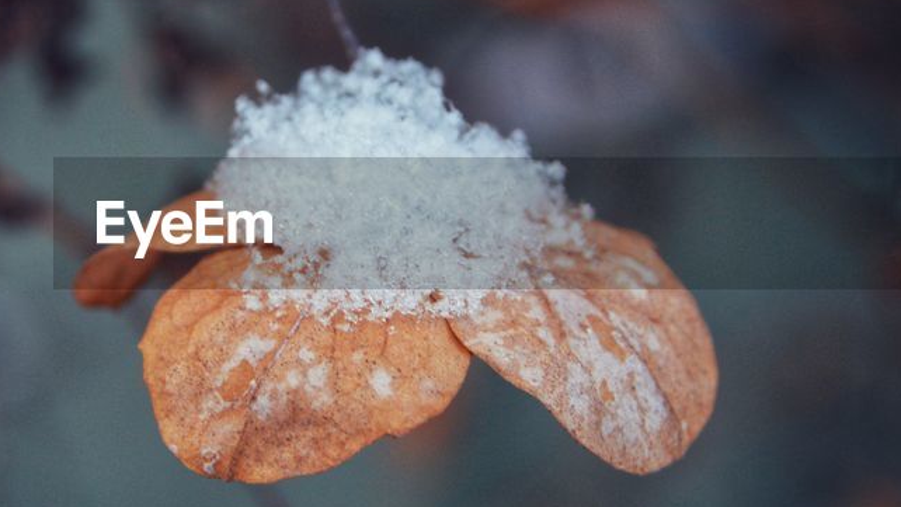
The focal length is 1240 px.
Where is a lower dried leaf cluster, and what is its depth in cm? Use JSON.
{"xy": [414, 365], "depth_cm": 6.6}
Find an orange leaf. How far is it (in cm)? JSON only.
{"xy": [285, 377], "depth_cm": 6.6}
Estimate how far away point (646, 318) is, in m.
0.07
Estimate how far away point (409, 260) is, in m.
0.07
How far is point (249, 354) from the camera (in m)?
0.07
